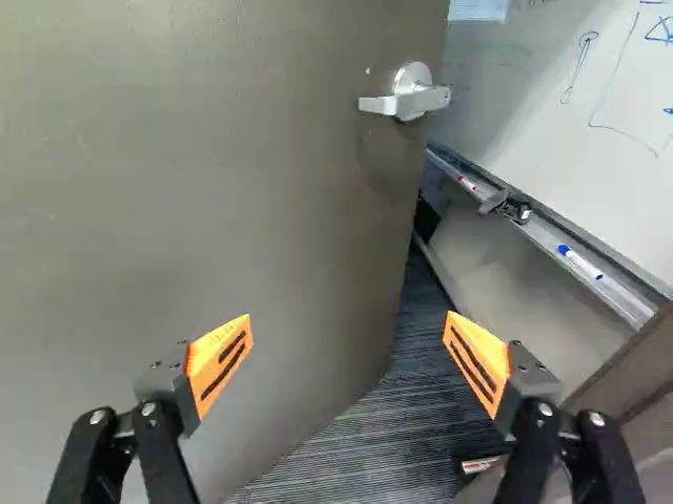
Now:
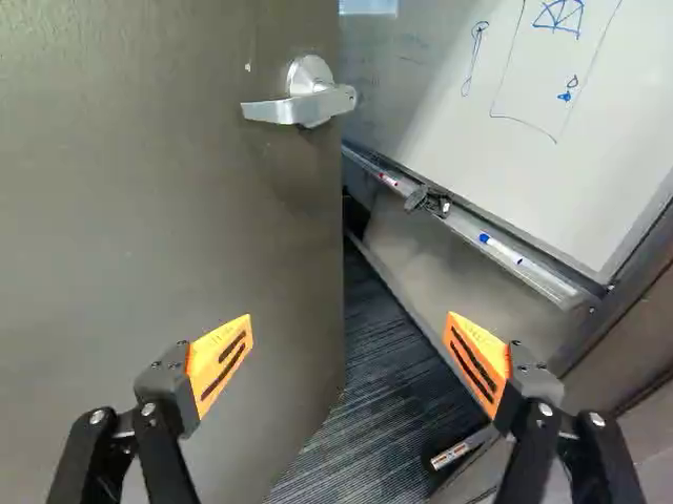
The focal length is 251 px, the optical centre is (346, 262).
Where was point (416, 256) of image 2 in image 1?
[484, 265]
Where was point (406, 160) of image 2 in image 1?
[490, 164]
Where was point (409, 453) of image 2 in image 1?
[440, 452]
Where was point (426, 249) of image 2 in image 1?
[496, 258]
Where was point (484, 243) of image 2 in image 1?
[562, 254]
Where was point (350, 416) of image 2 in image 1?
[388, 401]
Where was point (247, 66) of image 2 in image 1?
[368, 70]
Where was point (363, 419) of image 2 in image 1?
[400, 407]
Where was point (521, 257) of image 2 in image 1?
[601, 273]
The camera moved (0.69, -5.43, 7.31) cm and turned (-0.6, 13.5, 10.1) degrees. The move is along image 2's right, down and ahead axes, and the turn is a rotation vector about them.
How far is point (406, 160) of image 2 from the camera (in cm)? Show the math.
In image 1: (490, 164)
Lens distortion: small
Corrected for the turn = (490, 164) rotated by (0.6, -13.5, -10.1) degrees = (403, 153)
Shift in y = 153 - 160 = -7 px, too small to triangulate
Estimated depth ~ 91.4 cm
